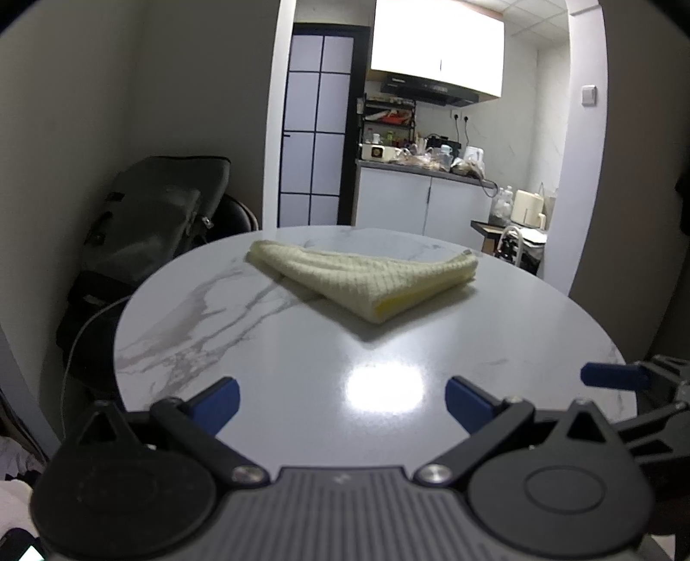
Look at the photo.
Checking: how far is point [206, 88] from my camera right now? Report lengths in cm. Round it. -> ~71 centimetres.
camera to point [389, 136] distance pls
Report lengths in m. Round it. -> ~2.22 metres.
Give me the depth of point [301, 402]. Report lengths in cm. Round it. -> ~19 centimetres.
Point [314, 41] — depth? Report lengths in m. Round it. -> ~1.95 metres.
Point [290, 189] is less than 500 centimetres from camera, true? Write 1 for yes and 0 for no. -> 1
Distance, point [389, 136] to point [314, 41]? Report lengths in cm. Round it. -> ~107 centimetres.
